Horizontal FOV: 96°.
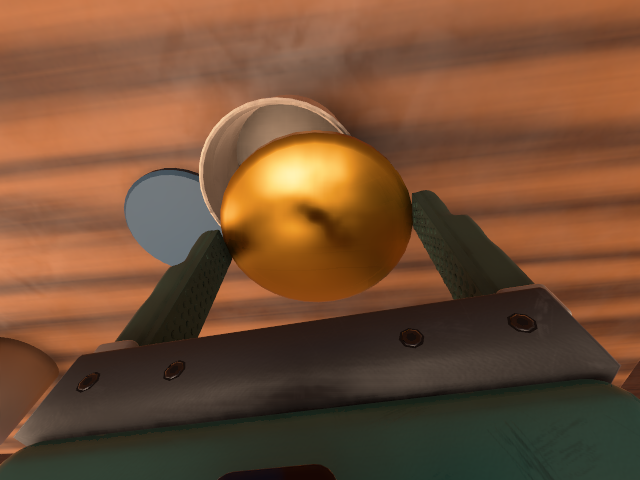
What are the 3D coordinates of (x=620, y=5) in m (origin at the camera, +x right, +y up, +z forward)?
(0.179, 0.140, 0.174)

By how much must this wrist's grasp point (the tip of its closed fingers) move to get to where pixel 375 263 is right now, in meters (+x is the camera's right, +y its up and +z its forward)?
(0.033, -0.019, 0.008)

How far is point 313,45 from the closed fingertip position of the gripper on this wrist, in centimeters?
12.1

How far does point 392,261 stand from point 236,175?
0.092 m

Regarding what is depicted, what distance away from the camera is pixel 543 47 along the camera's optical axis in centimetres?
18.5

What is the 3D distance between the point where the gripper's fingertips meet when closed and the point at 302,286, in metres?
0.038

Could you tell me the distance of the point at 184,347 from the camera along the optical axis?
0.068 meters

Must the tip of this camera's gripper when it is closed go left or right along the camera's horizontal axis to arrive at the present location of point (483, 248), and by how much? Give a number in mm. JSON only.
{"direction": "right", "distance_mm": 55}

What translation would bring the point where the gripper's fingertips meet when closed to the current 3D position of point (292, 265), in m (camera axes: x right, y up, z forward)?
(-0.013, -0.020, 0.008)

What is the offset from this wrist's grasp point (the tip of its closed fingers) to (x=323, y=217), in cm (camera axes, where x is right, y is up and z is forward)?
(0.4, 0.5, -0.7)

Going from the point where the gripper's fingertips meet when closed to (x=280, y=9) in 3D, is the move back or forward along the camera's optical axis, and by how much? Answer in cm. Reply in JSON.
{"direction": "forward", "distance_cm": 2.2}

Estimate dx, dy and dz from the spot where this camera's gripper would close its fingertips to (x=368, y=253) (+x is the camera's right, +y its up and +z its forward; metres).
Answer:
(0.028, -0.014, 0.004)

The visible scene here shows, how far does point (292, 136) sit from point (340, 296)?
94 millimetres

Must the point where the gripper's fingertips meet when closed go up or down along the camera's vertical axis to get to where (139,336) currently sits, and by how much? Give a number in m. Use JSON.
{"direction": "down", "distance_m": 0.037}

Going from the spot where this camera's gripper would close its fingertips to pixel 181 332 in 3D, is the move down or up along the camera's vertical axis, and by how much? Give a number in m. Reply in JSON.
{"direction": "down", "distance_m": 0.040}

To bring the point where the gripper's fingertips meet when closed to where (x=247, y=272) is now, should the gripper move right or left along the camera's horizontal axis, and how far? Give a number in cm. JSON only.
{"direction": "left", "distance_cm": 3.9}

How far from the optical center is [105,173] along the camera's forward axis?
22.8 centimetres

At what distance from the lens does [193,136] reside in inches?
8.40

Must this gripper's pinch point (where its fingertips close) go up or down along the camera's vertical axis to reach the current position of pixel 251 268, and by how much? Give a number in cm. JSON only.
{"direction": "down", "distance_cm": 2.2}

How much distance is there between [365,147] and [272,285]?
3.59 inches
